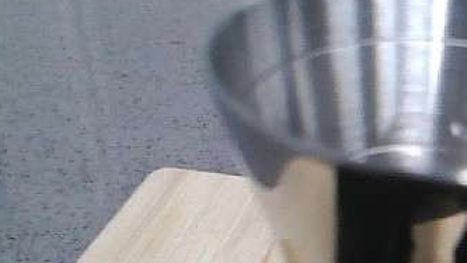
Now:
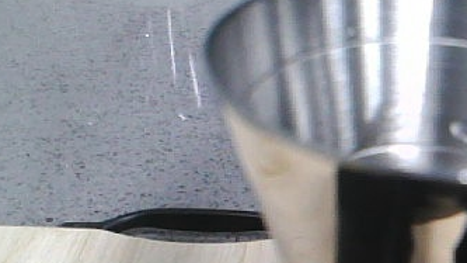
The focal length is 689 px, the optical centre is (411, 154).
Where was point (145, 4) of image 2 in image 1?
hidden
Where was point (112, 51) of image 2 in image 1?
hidden
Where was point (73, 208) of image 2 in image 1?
hidden
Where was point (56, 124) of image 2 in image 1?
hidden
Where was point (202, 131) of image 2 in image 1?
hidden
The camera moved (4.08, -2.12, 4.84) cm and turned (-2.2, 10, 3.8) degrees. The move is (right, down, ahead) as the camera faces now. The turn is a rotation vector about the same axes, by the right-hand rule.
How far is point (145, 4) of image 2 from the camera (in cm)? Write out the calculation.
Same point in image 1: hidden, so can't triangulate
Depth ~ 52.1 cm
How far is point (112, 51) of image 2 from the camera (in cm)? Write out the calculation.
Same point in image 1: hidden, so can't triangulate
Depth ~ 45.1 cm
